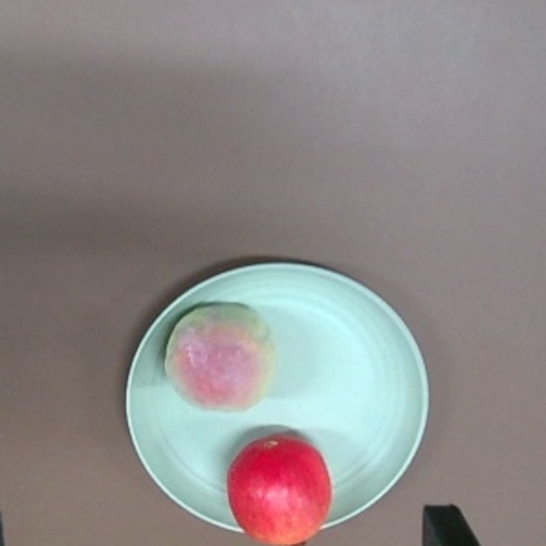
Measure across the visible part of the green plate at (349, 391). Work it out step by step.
Real size ≈ 22.6 cm
Opposite edges: (126, 400), (427, 389)
Apparent size = √((427 − 126)² + (400 − 389)²) = 301 px
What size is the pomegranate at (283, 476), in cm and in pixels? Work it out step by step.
Real size ≈ 8.0 cm
Opposite edges: (261, 542), (297, 436)
Apparent size = √((297 − 261)² + (542 − 436)²) = 112 px
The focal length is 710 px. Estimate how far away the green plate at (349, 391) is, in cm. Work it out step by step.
Distance = focal length × real size / apparent size = 710 × 22.6 / 301 = 53.3 cm
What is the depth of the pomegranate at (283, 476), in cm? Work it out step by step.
Distance = focal length × real size / apparent size = 710 × 8.0 / 112 = 50.7 cm
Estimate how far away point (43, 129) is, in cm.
50.0
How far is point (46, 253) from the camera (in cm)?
52.5
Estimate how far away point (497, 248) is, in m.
0.523
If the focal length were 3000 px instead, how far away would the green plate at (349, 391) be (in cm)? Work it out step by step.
Distance = focal length × real size / apparent size = 3000 × 22.6 / 301 = 225.2 cm
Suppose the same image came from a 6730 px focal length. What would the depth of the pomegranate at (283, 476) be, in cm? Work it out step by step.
Distance = focal length × real size / apparent size = 6730 × 8.0 / 112 = 480.7 cm
